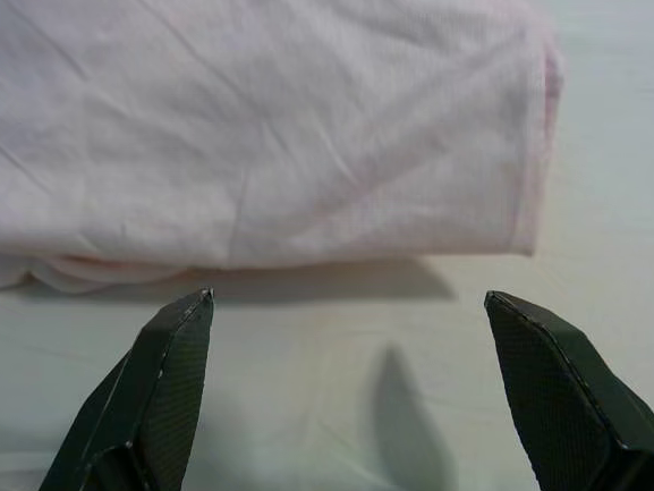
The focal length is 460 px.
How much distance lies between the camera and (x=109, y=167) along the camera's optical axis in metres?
0.140

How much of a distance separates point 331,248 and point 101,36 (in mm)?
92

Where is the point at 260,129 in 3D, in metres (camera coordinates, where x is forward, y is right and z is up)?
(0.132, -0.020, 0.035)

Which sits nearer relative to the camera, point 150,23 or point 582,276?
point 150,23

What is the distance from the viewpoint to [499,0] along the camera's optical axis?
4.88 inches

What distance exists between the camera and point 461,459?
13.6 centimetres

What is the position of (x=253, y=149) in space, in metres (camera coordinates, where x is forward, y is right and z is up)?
(0.134, -0.022, 0.030)

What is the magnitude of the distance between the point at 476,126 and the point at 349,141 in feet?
0.119

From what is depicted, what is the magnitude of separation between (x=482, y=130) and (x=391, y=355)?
0.080 m

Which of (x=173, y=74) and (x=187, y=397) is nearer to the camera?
(x=187, y=397)

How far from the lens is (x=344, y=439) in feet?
0.468

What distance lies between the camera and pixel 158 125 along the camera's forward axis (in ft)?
0.432

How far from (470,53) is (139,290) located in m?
0.147

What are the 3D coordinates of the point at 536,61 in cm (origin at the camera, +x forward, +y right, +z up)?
(12.1, 5.8, 5.0)

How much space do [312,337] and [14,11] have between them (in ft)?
0.450

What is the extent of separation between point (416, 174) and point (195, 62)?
0.072m

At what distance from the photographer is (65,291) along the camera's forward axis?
179mm

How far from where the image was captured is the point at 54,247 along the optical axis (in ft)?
0.469

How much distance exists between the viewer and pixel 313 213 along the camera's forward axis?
13.6 cm

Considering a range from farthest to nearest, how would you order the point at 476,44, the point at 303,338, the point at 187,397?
the point at 303,338, the point at 476,44, the point at 187,397

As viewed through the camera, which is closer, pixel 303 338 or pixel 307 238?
pixel 307 238

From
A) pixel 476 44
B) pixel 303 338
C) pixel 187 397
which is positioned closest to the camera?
pixel 187 397

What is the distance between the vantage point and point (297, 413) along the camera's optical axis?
148 millimetres
